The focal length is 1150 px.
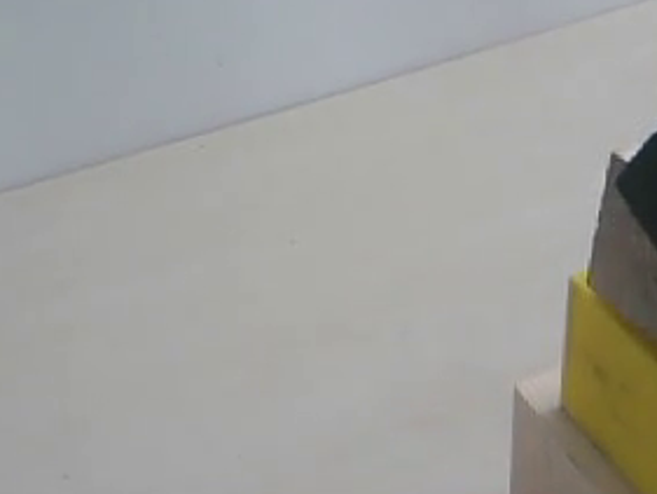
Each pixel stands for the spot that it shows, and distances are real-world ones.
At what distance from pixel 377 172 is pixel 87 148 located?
0.170 m

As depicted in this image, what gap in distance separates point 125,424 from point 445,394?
5.74 inches

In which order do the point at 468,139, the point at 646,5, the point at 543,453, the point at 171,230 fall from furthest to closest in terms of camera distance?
1. the point at 646,5
2. the point at 468,139
3. the point at 171,230
4. the point at 543,453

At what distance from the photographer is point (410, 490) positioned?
47.9 centimetres

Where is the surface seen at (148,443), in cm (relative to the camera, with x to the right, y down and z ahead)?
(-8.0, 8.7, 51.3)

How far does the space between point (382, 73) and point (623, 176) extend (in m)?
0.450

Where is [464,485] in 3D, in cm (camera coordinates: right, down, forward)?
(5.7, 10.1, 47.8)

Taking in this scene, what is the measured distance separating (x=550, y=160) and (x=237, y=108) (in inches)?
7.58

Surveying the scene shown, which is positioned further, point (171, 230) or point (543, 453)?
point (171, 230)

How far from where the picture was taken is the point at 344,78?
0.729 m

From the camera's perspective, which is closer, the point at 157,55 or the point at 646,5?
the point at 157,55

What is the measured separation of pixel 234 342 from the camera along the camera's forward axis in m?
0.559

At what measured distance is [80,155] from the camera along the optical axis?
68.4 cm

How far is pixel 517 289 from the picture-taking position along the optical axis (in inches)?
22.51

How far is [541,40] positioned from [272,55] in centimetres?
18.5

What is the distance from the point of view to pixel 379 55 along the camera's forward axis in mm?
729

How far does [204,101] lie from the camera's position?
2.288 ft

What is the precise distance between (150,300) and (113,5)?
168 millimetres

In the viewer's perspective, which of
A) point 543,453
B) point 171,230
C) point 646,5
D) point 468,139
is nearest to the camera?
point 543,453

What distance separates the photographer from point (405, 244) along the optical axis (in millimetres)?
607

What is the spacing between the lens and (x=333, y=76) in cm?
72.4

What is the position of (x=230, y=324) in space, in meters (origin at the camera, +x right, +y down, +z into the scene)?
(-0.048, 0.038, 0.570)

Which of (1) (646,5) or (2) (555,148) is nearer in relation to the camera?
(2) (555,148)
